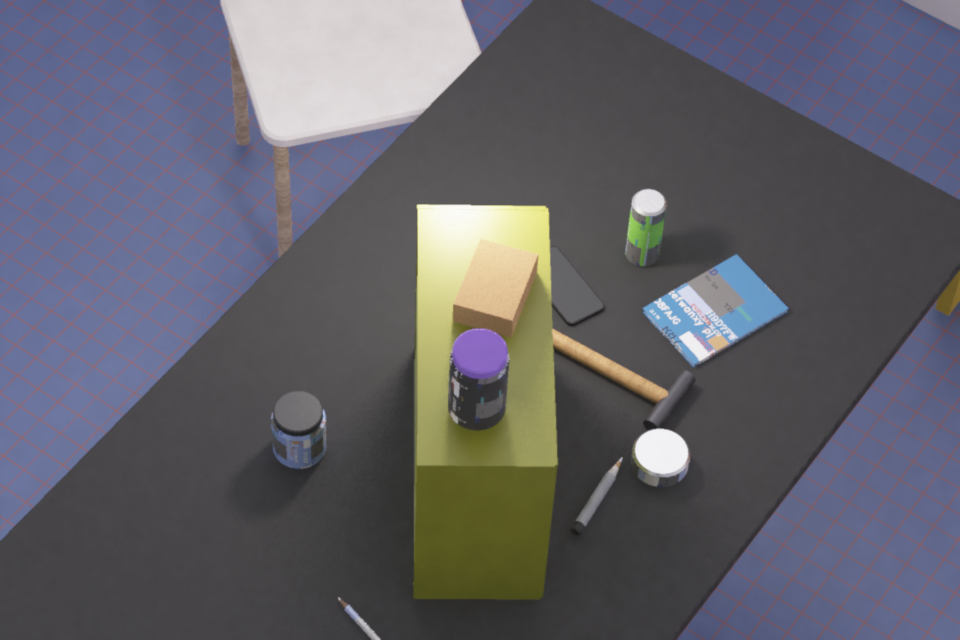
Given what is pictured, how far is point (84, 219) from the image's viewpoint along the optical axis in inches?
193.83

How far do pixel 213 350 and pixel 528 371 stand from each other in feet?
2.087

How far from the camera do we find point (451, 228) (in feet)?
11.313

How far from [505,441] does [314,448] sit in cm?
43.8

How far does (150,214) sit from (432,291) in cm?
167.3

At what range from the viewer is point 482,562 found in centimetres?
341.6

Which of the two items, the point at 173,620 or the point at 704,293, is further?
the point at 704,293

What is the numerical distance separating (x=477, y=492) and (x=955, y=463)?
1.650 metres

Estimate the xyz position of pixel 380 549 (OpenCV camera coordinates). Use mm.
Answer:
(-143, 330, 3541)

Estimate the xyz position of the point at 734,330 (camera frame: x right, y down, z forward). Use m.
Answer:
(0.391, 0.016, 3.782)

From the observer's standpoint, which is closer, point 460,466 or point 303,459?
point 460,466

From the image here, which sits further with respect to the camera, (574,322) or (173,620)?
(574,322)

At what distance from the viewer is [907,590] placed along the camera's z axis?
448.4cm

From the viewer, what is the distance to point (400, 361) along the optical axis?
12.261 ft

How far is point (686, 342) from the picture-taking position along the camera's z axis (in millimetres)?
3765

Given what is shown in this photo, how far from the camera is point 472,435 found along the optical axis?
3245 millimetres

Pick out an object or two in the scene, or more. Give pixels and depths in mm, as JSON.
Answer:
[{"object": "can", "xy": [645, 227], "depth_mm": 3777}, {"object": "marker", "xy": [595, 500], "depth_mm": 3584}]

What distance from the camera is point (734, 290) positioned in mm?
3827
